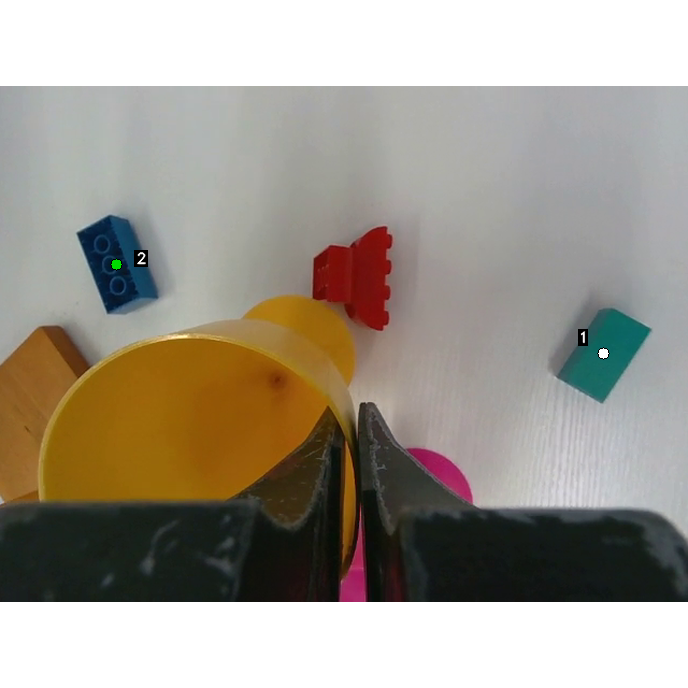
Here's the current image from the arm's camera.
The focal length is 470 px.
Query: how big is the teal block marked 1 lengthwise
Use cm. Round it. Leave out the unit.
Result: 5
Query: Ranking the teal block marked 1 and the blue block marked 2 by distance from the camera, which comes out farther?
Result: blue block
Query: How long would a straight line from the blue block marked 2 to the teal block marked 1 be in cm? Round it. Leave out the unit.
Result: 33
